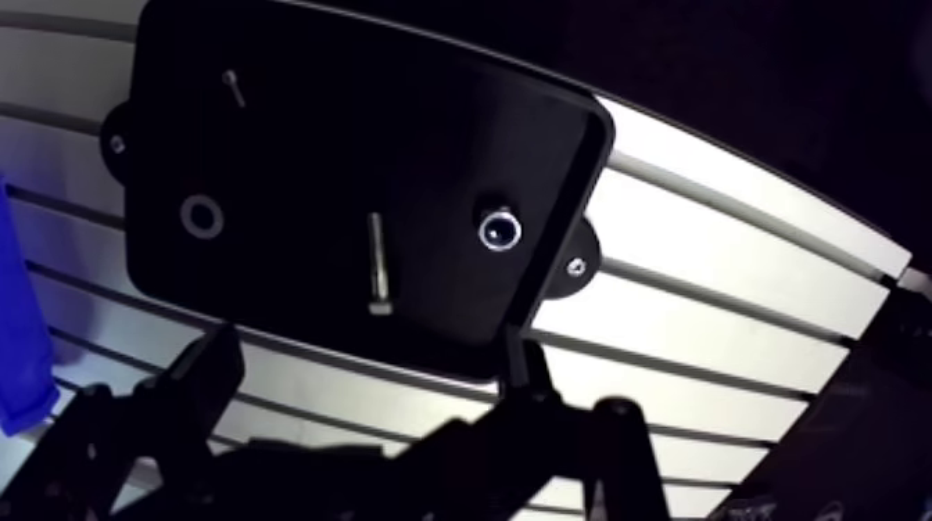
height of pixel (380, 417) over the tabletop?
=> Approximately 0.0 cm.
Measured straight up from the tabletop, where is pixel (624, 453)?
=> Approximately 14.7 cm.
